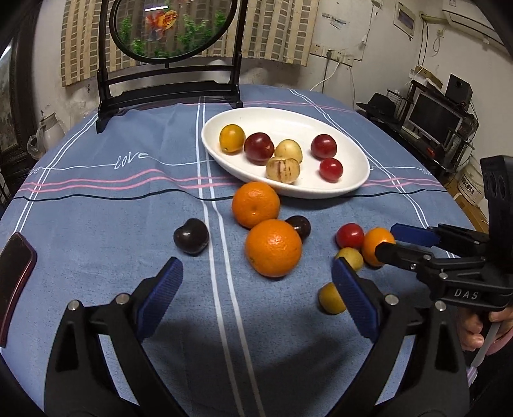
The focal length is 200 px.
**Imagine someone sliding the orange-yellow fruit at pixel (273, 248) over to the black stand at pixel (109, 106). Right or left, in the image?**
left

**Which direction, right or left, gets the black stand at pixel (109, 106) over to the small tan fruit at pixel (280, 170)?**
right

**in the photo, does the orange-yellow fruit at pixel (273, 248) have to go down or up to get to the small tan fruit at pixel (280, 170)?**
up

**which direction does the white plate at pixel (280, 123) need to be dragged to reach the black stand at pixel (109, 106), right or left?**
left

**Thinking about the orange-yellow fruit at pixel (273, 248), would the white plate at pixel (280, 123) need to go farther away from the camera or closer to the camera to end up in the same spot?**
closer

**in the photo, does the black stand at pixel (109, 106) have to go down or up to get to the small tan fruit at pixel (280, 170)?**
down

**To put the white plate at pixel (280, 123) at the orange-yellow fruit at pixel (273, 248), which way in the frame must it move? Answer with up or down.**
down

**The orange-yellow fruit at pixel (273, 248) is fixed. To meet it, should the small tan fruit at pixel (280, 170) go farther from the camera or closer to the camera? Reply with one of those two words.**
closer

